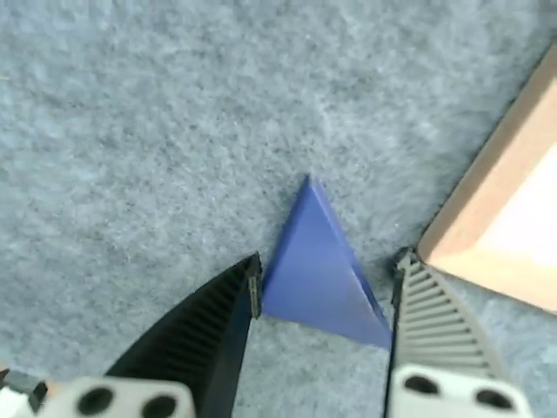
<question>So which is further, the blue triangle located at (314, 239) or the surface at (112, 320)?
A: the blue triangle located at (314, 239) B: the surface at (112, 320)</question>
<answer>B: the surface at (112, 320)</answer>
<question>For this photo, is the surface at (526, 334) or the surface at (424, 153) closer to the camera?
A: the surface at (424, 153) B: the surface at (526, 334)</question>
<answer>A: the surface at (424, 153)</answer>
<question>i need the depth for the surface at (432, 340)
A: 8.6 centimeters B: 4.4 centimeters</question>
<answer>A: 8.6 centimeters</answer>
<question>Tell me the distance from the viewpoint to the surface at (288, 117).
A: 10.2 centimeters B: 4.9 centimeters C: 1.2 centimeters D: 2.4 centimeters</question>
<answer>A: 10.2 centimeters</answer>
<question>Which would the camera see as farther away: the surface at (506, 388) or the surface at (61, 313)?
A: the surface at (61, 313) B: the surface at (506, 388)</question>
<answer>A: the surface at (61, 313)</answer>
<question>Let me check the distance from the surface at (432, 340) to the blue triangle located at (314, 239).
A: 3.9 centimeters B: 2.5 centimeters</question>
<answer>A: 3.9 centimeters</answer>
<question>Tell me how far it is between the surface at (506, 388) and the surface at (526, 334).
A: 18.7 centimeters B: 4.3 centimeters C: 11.5 centimeters D: 7.0 centimeters</question>
<answer>D: 7.0 centimeters</answer>
